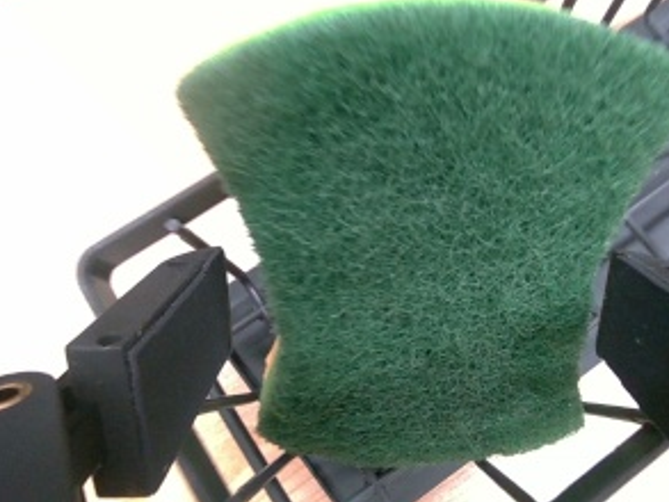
Is it the spot at pixel (323, 439) or the green sponge at (432, 224) that's farther from the camera?

The spot at pixel (323, 439).

Compute the depth of the spot at pixel (243, 313) in camera coordinates. Report lengths in centimeters.

17.2 cm.

Find the distance between the spot at pixel (110, 297) and the camera. Report lengths in centimeters.

10.0 cm from the camera.

The spot at pixel (514, 135) or the spot at pixel (23, 320): which one is nearer the camera?

The spot at pixel (514, 135) is closest.

Tell me how far it is between the green sponge at (432, 224) and the spot at pixel (113, 53). Report lengths in centimeters.

roughly 20.9 cm

